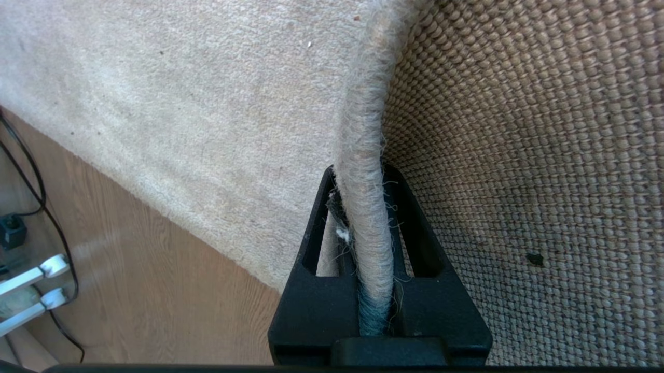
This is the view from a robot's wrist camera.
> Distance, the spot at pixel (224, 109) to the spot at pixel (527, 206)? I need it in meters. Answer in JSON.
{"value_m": 0.259}
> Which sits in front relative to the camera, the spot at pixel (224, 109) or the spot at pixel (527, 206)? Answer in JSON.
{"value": "spot at pixel (527, 206)"}
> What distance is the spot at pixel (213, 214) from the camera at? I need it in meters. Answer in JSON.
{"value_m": 0.390}
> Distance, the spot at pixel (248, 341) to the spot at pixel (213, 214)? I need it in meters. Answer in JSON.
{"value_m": 0.223}
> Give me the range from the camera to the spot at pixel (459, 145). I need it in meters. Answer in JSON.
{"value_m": 0.194}
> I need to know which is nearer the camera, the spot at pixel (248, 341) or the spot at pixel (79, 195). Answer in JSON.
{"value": "spot at pixel (248, 341)"}
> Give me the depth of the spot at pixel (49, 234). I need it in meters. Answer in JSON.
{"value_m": 0.737}
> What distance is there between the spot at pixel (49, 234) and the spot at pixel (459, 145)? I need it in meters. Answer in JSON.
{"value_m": 0.891}
